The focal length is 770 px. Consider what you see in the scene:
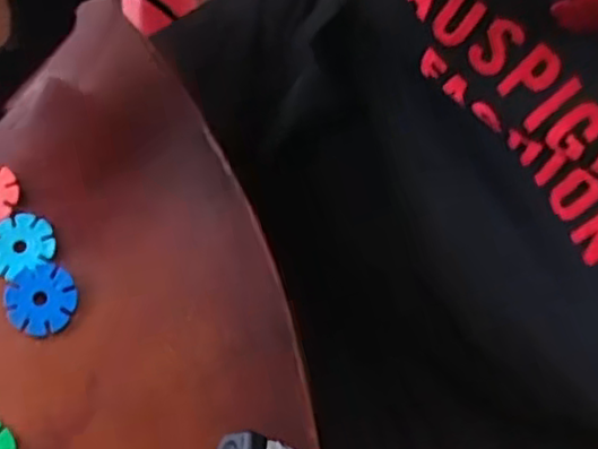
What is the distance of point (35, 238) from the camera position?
340 mm

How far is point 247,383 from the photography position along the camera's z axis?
1.092 ft

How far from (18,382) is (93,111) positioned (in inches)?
5.60

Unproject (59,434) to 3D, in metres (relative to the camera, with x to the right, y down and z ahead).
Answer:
(-0.100, 0.088, 0.308)

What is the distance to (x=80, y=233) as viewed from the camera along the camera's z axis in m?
0.35

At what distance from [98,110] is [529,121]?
21.7cm

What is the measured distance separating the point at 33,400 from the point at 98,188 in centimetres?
10.5

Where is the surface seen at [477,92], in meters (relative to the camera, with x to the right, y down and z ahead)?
(0.056, -0.043, 0.263)

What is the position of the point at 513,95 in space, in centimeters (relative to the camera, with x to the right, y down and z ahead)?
(6.5, -4.0, 25.3)

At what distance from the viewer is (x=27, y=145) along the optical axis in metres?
0.36

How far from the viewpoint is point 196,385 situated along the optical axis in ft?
1.07

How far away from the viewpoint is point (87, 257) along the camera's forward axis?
0.34 metres

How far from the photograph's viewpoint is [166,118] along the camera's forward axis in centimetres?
38.2

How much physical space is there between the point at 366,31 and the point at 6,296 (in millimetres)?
195

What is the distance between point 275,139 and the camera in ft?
1.27

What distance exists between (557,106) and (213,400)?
0.18m

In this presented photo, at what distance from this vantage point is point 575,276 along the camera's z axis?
267 millimetres

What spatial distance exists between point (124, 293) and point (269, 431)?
0.09m
